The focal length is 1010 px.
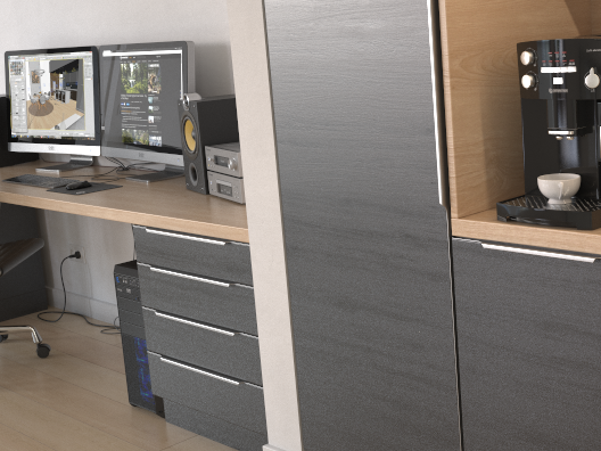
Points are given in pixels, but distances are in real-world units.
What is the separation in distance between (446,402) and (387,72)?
81cm

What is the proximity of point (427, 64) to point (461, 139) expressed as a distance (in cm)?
19

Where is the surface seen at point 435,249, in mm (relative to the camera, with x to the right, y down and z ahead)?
(320, 58, 2382)

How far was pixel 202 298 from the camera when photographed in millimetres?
3162

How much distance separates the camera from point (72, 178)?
429 cm

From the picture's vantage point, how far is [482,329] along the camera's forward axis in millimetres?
2321

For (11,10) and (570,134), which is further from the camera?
(11,10)

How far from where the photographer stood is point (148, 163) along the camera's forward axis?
4305mm

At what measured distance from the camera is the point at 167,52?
3822 millimetres

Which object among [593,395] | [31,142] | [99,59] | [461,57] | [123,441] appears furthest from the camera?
[31,142]

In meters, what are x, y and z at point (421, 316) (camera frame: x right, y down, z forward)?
(0.30, 0.22, 2.46)

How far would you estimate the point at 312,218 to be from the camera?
2693 millimetres

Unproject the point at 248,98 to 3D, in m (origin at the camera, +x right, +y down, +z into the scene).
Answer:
(-0.14, -0.35, 2.79)

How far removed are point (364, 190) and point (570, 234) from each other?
0.61 meters

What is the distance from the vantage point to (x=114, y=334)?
4643 mm

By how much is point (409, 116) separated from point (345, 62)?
0.24 meters

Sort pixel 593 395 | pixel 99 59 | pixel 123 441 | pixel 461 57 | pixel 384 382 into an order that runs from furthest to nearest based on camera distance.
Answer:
1. pixel 99 59
2. pixel 123 441
3. pixel 384 382
4. pixel 461 57
5. pixel 593 395

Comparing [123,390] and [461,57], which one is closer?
[461,57]

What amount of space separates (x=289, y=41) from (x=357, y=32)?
254mm

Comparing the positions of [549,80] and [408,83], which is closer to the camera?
[549,80]

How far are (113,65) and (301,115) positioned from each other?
176cm

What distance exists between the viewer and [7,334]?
4.69 metres

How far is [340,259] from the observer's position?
2.64 metres
